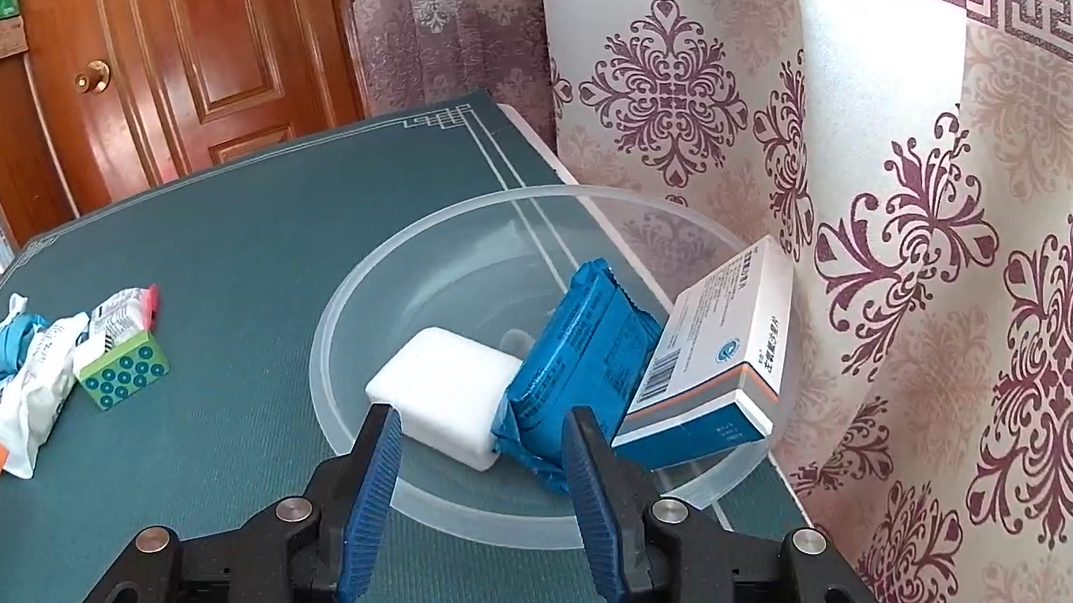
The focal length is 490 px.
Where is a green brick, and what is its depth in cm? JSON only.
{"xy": [136, 362], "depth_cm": 24.8}
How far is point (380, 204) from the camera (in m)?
0.395
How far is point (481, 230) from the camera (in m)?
0.299
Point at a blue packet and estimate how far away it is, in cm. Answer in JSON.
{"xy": [588, 359], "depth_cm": 18.9}
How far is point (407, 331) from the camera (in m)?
0.264
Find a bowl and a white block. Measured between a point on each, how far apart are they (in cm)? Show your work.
Bowl: pixel (483, 270), depth: about 29.7 cm
White block: pixel (444, 380), depth: about 19.3 cm
Offset across the image: about 5.1 cm
Depth offset = 29.7 - 19.3 = 10.4 cm
Total distance = sqrt(offset across the image^2 + depth offset^2) = sqrt(5.1^2 + 10.4^2) = 11.6 cm
